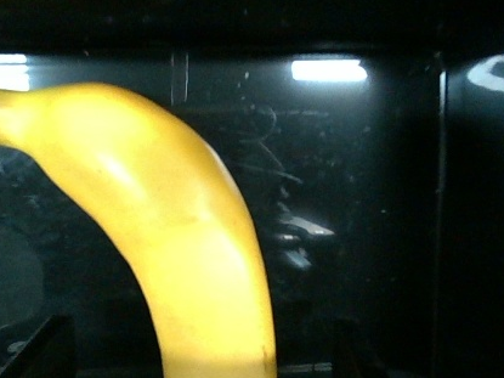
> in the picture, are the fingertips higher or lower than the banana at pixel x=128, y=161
lower
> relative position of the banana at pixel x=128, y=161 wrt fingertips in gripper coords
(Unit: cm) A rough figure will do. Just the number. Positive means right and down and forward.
-2, -7, -3
